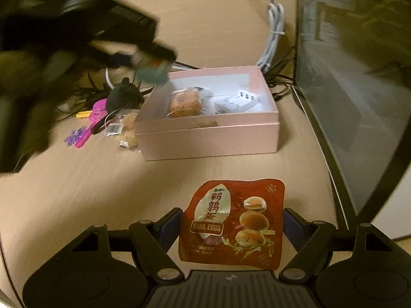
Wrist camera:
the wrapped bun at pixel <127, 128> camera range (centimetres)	31.3
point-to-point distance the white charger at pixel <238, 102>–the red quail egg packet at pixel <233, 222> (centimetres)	32.5
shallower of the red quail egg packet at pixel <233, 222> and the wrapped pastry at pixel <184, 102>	red quail egg packet
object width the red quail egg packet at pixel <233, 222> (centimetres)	6.2
